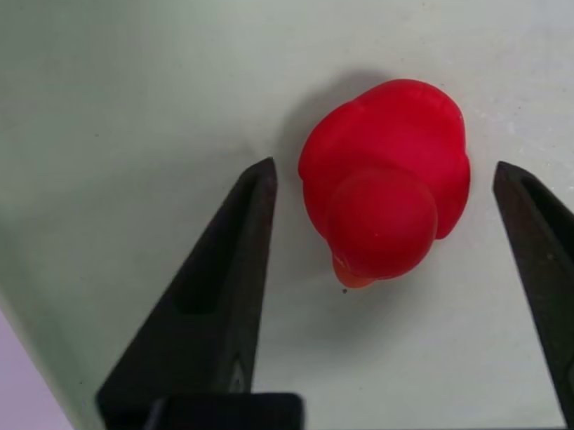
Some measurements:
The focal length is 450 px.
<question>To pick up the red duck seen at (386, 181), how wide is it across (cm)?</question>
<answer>Roughly 4.5 centimetres.</answer>
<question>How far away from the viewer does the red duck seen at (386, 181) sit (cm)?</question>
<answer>The depth is 10.2 centimetres.</answer>
